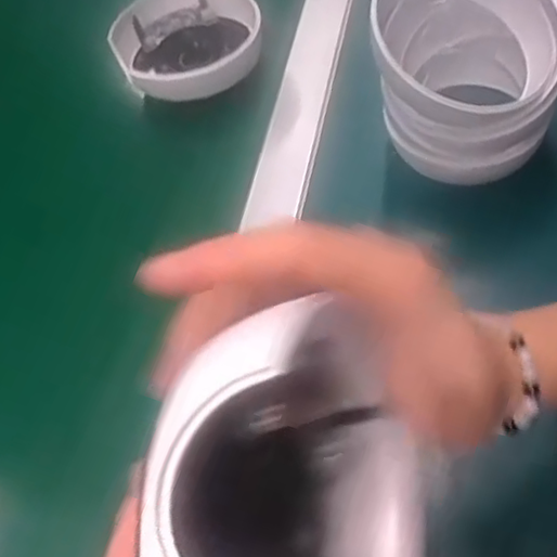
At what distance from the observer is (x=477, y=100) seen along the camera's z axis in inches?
20.45

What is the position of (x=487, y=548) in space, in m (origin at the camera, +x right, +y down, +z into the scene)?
(0.117, 0.152, 0.355)

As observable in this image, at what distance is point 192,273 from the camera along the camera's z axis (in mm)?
179

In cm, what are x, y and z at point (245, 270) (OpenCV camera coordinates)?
(-0.7, -0.2, 18.1)

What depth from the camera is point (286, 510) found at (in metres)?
0.23

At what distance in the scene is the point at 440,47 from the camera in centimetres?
49.5

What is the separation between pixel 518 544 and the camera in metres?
0.35

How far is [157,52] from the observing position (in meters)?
0.59

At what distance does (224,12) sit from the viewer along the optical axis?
0.59m

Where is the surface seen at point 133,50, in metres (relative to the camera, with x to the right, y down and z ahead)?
(-0.110, -0.182, 0.586)

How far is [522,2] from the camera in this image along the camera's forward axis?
425 mm

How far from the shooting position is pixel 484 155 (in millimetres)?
434
